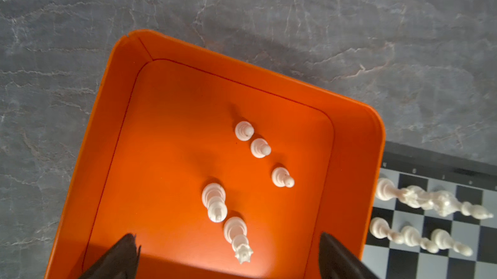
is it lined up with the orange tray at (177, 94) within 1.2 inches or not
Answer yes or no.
No.

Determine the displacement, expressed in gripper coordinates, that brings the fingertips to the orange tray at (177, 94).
Left by 1.6 inches, up by 1.1 inches and forward by 4.3 inches.

